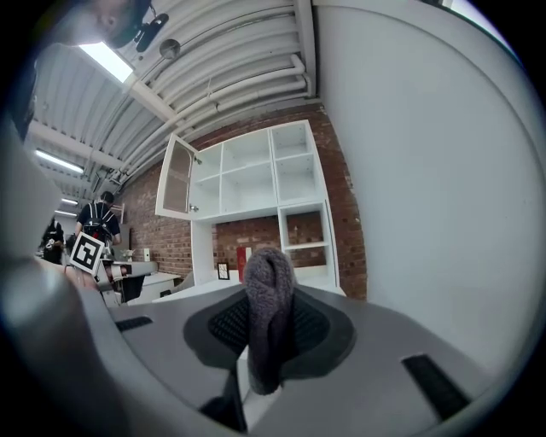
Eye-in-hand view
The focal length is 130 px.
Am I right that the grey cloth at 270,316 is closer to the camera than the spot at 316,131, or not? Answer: yes
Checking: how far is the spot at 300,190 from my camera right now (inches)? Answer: 39.6 inches
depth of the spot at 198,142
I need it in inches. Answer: 59.3 inches
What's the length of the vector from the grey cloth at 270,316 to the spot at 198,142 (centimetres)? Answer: 212.8 centimetres
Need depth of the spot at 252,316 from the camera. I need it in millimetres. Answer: 82 millimetres
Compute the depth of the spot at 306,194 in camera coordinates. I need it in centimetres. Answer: 99.0 centimetres
